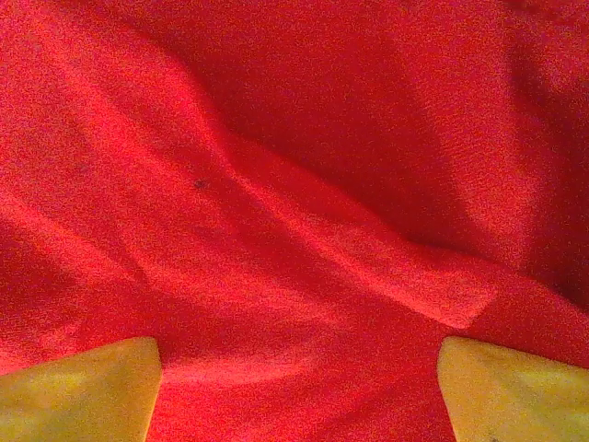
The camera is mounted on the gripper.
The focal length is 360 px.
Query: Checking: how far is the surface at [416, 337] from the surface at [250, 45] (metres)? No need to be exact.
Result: 0.08 metres
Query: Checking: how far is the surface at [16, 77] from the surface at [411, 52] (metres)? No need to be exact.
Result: 0.08 metres
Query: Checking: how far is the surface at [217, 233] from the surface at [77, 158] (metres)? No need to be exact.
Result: 0.04 metres
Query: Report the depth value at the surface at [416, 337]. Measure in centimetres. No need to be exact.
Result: 9 centimetres
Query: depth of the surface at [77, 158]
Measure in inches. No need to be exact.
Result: 3 inches
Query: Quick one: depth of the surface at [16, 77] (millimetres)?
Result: 74 millimetres
